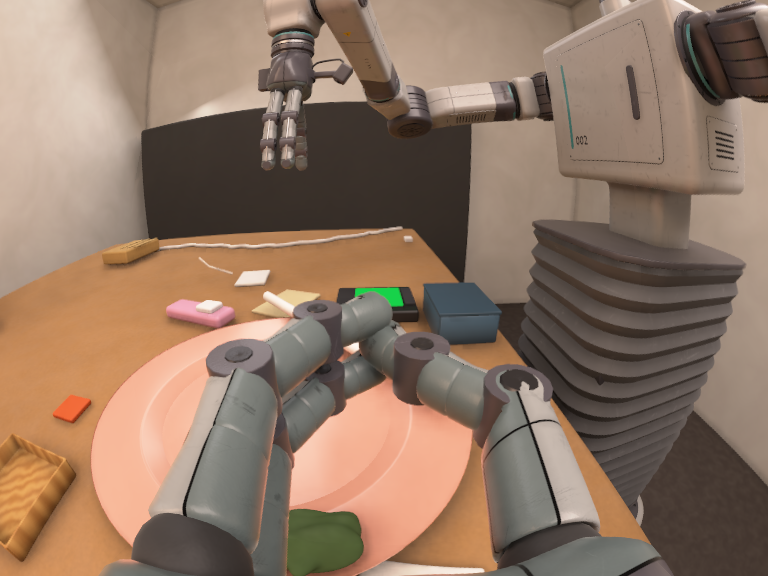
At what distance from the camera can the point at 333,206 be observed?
6.530 ft

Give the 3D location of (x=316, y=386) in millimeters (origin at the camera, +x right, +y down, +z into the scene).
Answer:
(-22, 32, 101)

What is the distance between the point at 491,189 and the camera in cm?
222.2

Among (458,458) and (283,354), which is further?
(458,458)

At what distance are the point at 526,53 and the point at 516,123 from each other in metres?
0.60

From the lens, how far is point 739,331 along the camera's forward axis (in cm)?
85.5

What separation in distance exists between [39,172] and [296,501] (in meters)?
2.00

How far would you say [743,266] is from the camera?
0.32 metres

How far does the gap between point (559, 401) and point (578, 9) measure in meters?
2.96

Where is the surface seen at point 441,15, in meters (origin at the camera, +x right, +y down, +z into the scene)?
(0.413, -1.956, 1.751)

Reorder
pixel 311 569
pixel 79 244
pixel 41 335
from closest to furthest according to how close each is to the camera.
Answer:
pixel 311 569
pixel 41 335
pixel 79 244

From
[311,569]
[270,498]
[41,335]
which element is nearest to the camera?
[270,498]

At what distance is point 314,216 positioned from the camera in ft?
6.57

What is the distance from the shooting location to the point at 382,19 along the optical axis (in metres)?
1.75

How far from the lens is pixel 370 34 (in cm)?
37.0

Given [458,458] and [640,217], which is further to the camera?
[640,217]

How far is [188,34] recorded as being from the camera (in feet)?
5.37

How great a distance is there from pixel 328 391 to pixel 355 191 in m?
1.98

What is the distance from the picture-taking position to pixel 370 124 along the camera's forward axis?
1.83 meters

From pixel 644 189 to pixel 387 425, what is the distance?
514 millimetres

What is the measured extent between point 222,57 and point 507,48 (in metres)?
2.09

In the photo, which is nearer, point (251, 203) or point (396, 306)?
point (396, 306)

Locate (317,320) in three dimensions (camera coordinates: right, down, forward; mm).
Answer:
(-20, 10, 96)
